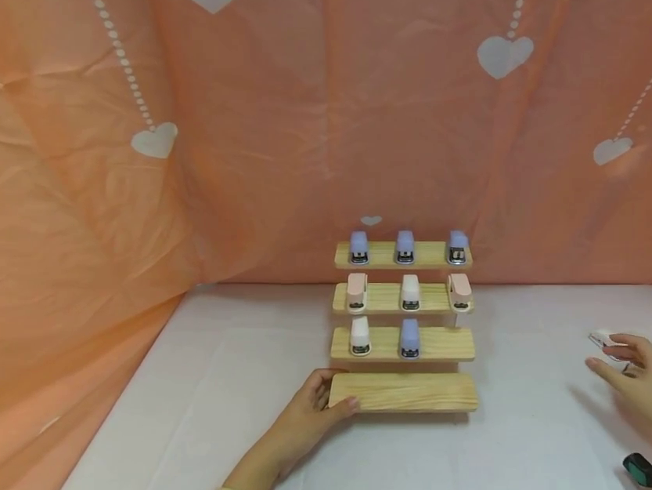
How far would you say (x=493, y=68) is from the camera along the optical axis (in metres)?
0.35

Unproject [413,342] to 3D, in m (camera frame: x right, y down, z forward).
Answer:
(0.114, 0.144, 0.483)

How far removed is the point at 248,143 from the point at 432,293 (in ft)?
1.09

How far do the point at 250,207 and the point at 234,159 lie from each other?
0.08 metres

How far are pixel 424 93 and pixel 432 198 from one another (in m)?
0.17

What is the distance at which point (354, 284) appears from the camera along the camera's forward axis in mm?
512

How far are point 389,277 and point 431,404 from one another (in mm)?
204

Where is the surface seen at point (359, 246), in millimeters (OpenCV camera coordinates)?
(48, 2, 528)

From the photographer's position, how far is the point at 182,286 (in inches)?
28.07

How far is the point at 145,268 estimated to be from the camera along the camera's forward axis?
1.887 ft

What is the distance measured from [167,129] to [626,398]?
700 mm

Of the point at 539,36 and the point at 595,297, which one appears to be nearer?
the point at 539,36

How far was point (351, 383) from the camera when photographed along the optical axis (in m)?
0.52

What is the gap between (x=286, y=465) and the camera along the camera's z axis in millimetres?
464

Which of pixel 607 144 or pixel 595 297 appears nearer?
pixel 607 144

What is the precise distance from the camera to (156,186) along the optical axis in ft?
1.73

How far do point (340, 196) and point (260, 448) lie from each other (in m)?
0.35

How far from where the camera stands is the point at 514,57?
13.53 inches

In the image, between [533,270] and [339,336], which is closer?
[339,336]

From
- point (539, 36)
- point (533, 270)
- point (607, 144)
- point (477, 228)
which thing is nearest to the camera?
point (539, 36)

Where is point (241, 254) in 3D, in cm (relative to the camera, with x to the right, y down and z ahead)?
(-13.4, 1.7, 64.0)

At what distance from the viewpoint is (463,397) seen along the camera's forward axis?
488 millimetres

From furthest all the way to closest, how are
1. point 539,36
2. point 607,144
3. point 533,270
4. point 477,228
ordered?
point 533,270 > point 477,228 > point 607,144 > point 539,36
